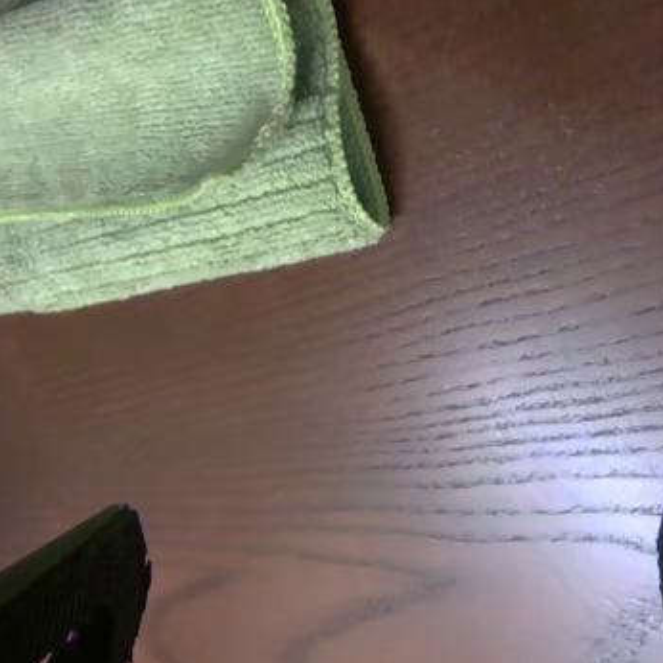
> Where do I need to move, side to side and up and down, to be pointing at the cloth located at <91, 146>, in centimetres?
left by 9.5 cm; up by 4.1 cm
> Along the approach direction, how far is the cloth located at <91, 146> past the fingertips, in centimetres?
12.8 cm
